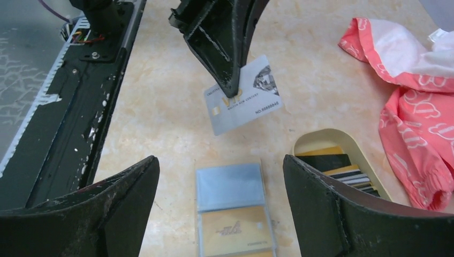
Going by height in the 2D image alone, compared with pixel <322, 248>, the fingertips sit higher.
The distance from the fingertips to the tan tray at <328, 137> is 269 mm.
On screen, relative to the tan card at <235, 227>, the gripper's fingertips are higher.
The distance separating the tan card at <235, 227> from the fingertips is 185 mm.
